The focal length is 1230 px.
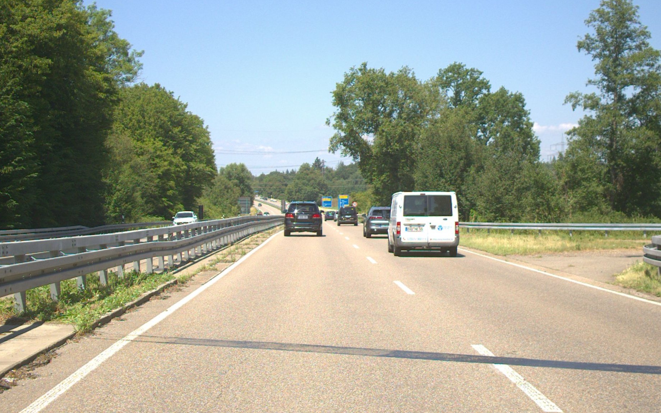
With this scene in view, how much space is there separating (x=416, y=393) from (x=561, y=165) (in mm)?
67348

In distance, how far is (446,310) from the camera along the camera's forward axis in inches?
702

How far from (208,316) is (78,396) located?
22.9 feet

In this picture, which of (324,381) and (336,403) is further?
(324,381)

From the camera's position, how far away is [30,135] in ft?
201

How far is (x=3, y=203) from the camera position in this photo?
60.5 metres

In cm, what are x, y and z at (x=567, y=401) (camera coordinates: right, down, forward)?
(180, 148, 935)

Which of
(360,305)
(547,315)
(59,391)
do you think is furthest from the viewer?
(360,305)

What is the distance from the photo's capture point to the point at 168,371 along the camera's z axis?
10.9 metres

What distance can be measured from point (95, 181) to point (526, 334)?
67.7 meters

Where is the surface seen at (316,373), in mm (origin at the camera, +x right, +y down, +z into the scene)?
(-122, 1461, 10785)

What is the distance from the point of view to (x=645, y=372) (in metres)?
11.0

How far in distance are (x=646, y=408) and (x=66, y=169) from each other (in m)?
62.8

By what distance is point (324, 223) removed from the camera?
195ft

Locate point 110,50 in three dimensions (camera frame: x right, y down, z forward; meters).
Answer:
(-14.00, -9.82, 77.87)

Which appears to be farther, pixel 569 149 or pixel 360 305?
pixel 569 149

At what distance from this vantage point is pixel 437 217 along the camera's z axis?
1408 inches

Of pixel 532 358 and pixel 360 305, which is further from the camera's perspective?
pixel 360 305

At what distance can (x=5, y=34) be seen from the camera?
198ft

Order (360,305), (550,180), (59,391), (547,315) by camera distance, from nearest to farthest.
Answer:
1. (59,391)
2. (547,315)
3. (360,305)
4. (550,180)

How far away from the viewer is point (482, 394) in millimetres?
9722

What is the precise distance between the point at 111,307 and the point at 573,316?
20.8 feet

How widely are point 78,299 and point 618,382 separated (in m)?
8.83
